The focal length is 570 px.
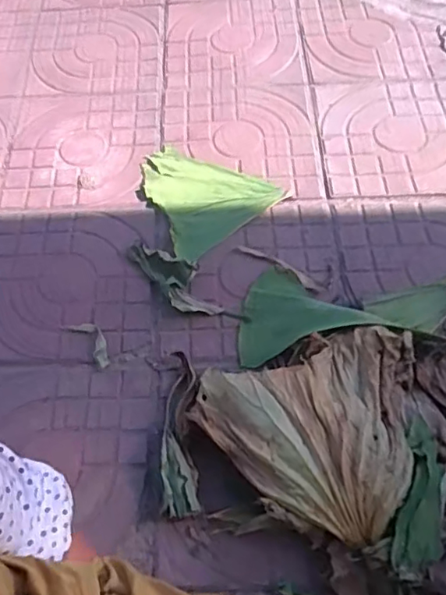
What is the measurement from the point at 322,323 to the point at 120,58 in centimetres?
81.7

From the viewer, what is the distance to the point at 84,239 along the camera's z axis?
1.013m

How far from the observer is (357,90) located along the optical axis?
1.236 meters

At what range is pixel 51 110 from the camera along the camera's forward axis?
1.195 m

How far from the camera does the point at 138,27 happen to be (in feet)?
4.440

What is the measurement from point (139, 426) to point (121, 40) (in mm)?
944

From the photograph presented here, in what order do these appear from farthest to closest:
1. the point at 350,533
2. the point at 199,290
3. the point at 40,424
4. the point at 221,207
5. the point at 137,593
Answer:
1. the point at 221,207
2. the point at 199,290
3. the point at 40,424
4. the point at 350,533
5. the point at 137,593

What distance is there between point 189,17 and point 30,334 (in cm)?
89.8

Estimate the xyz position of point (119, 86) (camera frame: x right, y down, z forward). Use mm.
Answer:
(-229, -469, 1238)

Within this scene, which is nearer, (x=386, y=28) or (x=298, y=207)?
(x=298, y=207)

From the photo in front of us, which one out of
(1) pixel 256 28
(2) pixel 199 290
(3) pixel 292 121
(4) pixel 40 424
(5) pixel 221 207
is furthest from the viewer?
(1) pixel 256 28

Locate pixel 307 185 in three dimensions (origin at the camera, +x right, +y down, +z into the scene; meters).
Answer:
(0.158, -0.212, 1.087)

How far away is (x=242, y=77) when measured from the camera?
123.8 cm

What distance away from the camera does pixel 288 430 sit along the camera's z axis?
734mm

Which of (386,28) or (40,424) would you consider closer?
(40,424)

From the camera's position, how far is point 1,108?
1193 millimetres

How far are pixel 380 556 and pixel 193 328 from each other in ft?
1.337

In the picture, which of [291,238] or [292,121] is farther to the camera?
[292,121]

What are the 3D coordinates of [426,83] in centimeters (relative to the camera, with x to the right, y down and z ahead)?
(42.8, -45.2, 123.2)

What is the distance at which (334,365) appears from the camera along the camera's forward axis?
2.669 ft

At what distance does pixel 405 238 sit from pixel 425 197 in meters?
0.105

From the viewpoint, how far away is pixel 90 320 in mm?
937

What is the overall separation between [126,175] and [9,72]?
1.433ft
